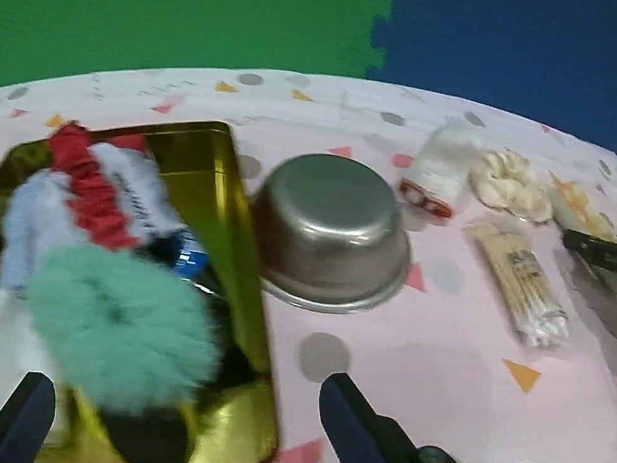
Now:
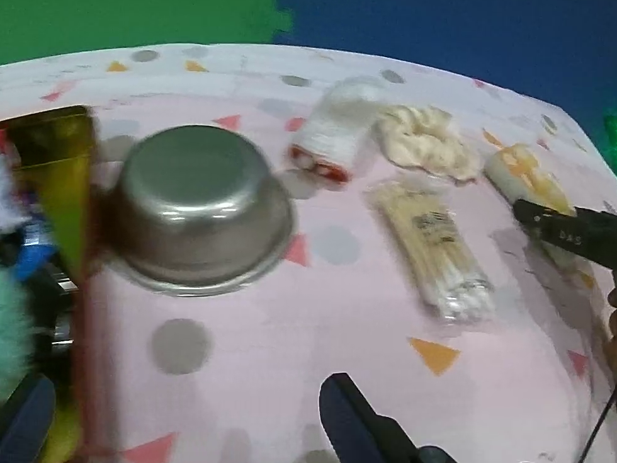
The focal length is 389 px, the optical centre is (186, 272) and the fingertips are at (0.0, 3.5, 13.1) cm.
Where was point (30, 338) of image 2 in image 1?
[221, 342]
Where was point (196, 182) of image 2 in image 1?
[340, 208]
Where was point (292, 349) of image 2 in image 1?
[415, 366]
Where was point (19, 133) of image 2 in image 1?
[157, 140]
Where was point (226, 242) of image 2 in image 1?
[363, 265]
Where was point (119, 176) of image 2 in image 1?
[261, 194]
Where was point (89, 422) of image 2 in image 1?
[276, 426]
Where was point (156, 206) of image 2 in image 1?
[306, 227]
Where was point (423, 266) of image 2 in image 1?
[514, 297]
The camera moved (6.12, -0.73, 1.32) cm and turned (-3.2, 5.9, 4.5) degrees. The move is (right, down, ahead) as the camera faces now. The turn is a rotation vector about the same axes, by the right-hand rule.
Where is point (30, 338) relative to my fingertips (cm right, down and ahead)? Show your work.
Match in image 1: (221, 342)
Lens distortion: too large to triangulate
Depth by eye ≈ 15.2 cm
Right of the camera ≈ -6.5 cm
Down from the camera ≈ 2.8 cm
Offset = (right, down, depth) - fingertips = (-6.5, 2.8, 15.2) - (0.0, 3.5, 13.1) = (-6.5, -0.7, 2.1) cm
If I closed now, would that point be between the fingertips? no
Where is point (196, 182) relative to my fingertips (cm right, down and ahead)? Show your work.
Match in image 1: (340, 208)
Lens distortion: too large to triangulate
Depth by eye ≈ 21.1 cm
Right of the camera = (x - centre x) * depth / focal length = (196 - 186) * 21.1 / 389 = 0.5 cm
Down from the camera = (y - centre y) * depth / focal length = (182 - 272) * 21.1 / 389 = -4.9 cm
Offset = (right, down, depth) - fingertips = (0.5, -4.9, 21.1) - (0.0, 3.5, 13.1) = (0.5, -8.4, 8.0) cm
If I closed now, would that point be between the fingertips? no
